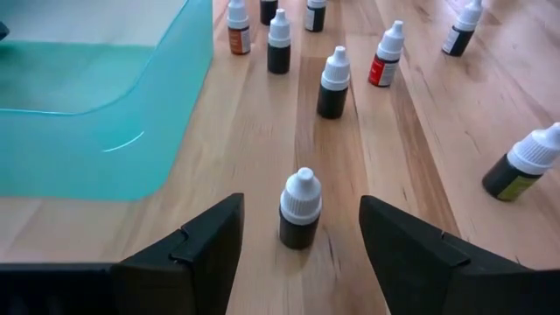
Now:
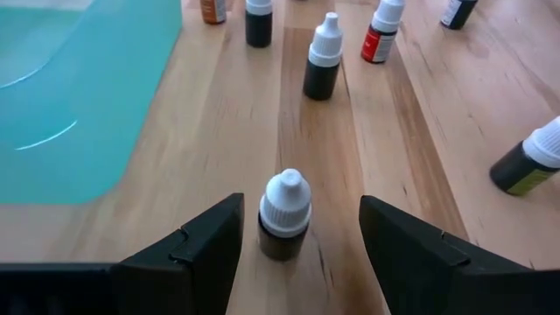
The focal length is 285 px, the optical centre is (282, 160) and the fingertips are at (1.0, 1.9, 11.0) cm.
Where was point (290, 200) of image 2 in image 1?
[304, 191]
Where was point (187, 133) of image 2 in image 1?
[218, 147]
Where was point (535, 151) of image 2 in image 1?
[517, 161]
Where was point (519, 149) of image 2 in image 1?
[504, 159]
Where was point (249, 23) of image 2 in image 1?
[271, 54]
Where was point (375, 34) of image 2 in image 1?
[380, 62]
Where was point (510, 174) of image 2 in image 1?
[499, 182]
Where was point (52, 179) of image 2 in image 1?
[117, 178]
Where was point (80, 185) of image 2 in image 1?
[135, 185]
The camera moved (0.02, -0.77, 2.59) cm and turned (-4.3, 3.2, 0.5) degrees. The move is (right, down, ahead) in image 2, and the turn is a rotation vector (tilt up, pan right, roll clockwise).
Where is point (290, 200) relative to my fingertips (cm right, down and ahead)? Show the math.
Same point in image 1: (304, 191)
Lens distortion: small
With the camera's turn undone = (304, 191) rotated by (4.3, -3.2, -0.5) degrees = (288, 169)
Parallax in y = 169 − 200 = -31 px
Pixels from centre = 169 − 160 = 9 px
Depth = (focal length × move down − pixels from centre × move ahead) / parallax = (285 × (-0.77) − 9 × 2.59) / (-31) = (-219.45 − 23.31) / (-31) = -242.76 / (-31) = 7.8 cm
Right of the camera = (x − centre x) × depth / focal length = (290 − 282) × 7.8 / 285 = 0.2 cm
Down from the camera = (y − centre y) × depth / focal length = (200 − 160) × 7.8 / 285 = 1.1 cm
Offset = (right, down, depth) − fingertips = (0.2, 1.1, 7.8) − (1.0, 1.9, 11.0) = (-0.8, -0.8, -3.2) cm
Between the fingers? no
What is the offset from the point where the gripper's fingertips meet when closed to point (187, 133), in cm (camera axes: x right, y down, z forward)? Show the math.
Same point in image 1: (218, 147)
Lens distortion: small, but the shift is too small to rely on once the turn is undone
Estimated depth ≈ 15.5 cm
Right of the camera = (x − centre x) × depth / focal length = (187 − 282) × 15.5 / 285 = -5.2 cm
Down from the camera = (y − centre y) × depth / focal length = (133 − 160) × 15.5 / 285 = -1.5 cm
Offset = (right, down, depth) − fingertips = (-5.2, -1.5, 15.5) − (1.0, 1.9, 11.0) = (-6.2, -3.4, 4.5) cm
Between the fingers? no
